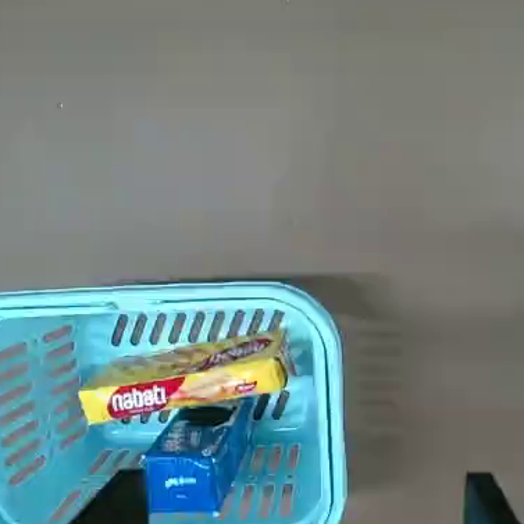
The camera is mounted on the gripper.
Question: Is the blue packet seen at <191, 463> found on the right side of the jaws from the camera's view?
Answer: nope

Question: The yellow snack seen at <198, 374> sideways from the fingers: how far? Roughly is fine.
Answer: 5in to the left

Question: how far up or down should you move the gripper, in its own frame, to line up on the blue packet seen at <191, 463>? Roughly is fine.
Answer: 5in down

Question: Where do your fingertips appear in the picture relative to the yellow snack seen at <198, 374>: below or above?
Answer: below

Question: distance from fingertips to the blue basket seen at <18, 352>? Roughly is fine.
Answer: around 18in

